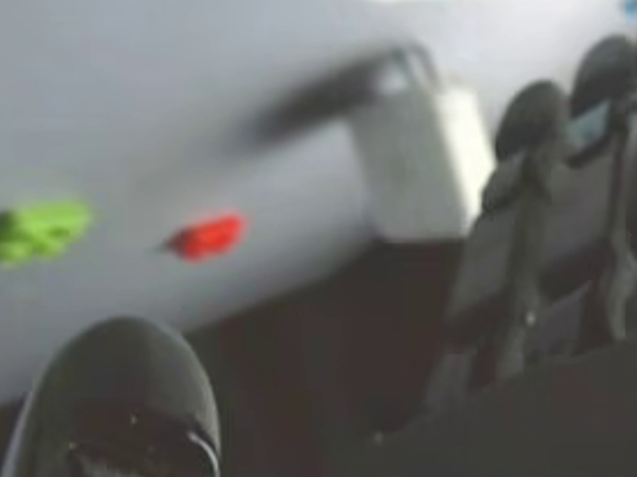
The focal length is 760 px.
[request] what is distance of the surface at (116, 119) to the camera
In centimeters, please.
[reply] Looks like 30.6 cm.
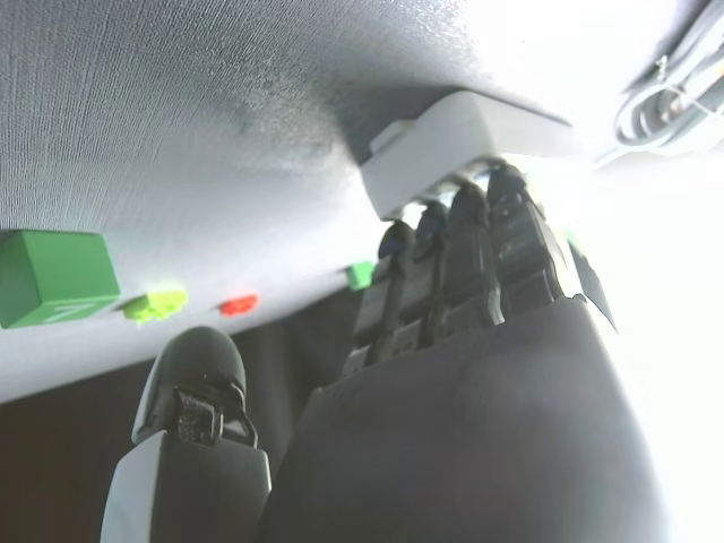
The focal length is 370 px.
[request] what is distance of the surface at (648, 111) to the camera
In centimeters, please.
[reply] Looks like 24.7 cm.
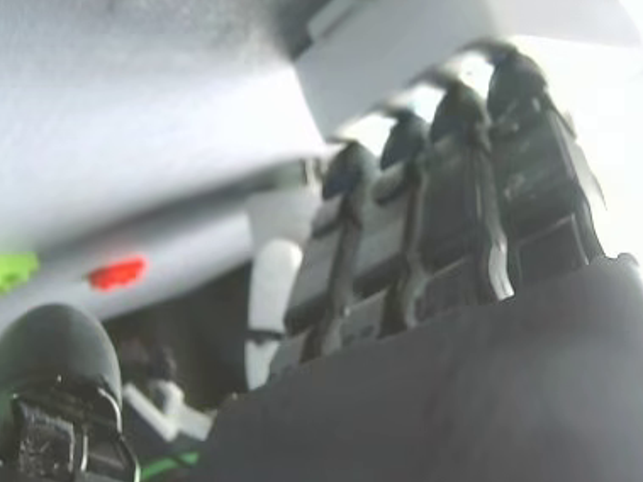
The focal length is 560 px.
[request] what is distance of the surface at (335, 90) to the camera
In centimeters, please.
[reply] Looks like 17.5 cm.
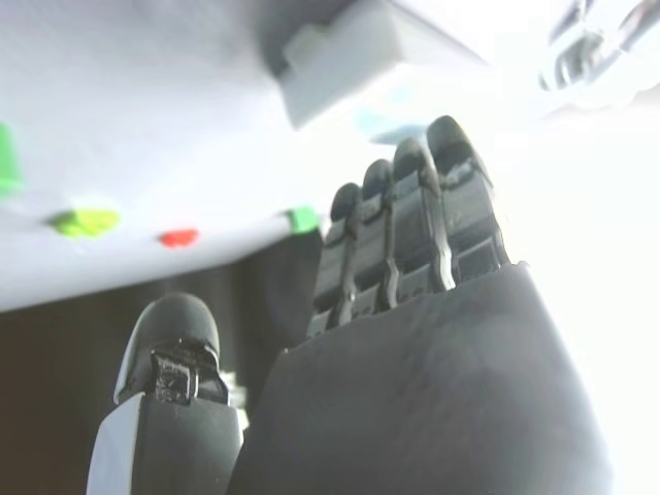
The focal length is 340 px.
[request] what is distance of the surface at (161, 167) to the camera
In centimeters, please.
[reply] Looks like 22.7 cm.
